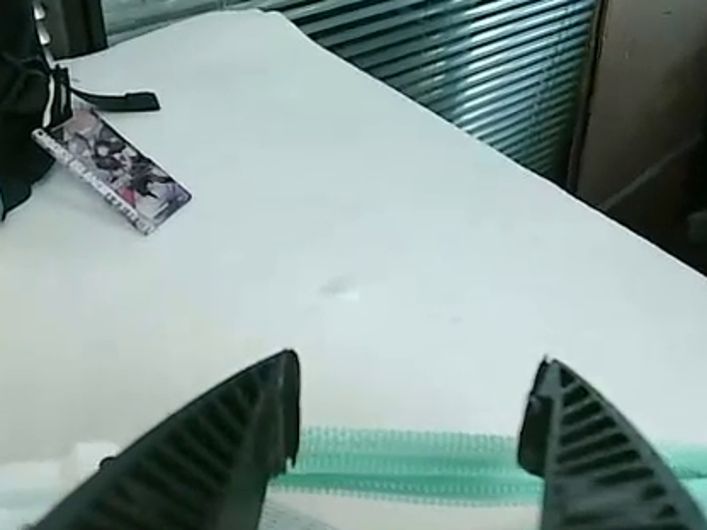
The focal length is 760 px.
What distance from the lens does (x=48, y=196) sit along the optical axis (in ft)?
1.65

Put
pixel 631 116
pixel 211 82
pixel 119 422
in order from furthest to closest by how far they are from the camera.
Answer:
pixel 631 116, pixel 211 82, pixel 119 422

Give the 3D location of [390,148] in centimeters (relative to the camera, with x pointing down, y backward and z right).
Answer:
(-8.7, -57.3, 2.7)

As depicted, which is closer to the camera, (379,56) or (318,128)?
(318,128)

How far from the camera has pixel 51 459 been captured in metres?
0.36

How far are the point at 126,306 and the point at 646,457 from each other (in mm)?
375

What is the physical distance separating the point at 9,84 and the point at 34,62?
2.3 cm

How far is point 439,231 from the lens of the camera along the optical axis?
0.51m

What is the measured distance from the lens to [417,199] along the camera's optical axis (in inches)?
20.91

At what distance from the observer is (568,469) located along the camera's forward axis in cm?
10.2

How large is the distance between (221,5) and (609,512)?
0.71m

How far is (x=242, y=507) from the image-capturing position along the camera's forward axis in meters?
0.10

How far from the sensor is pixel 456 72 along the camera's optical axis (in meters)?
0.96

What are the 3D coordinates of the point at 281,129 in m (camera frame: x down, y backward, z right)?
(-0.103, -0.583, -0.055)

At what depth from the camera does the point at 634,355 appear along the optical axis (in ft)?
1.44

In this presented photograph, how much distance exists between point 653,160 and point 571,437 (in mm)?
1215

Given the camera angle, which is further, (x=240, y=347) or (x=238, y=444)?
(x=240, y=347)

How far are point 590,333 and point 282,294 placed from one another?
0.596ft

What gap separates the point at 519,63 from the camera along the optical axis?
3.365 ft

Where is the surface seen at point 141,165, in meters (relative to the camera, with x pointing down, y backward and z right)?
(-0.066, -0.504, -0.139)

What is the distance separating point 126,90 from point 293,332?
11.29 inches

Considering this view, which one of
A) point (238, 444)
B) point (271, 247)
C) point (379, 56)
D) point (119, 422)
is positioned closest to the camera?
point (238, 444)
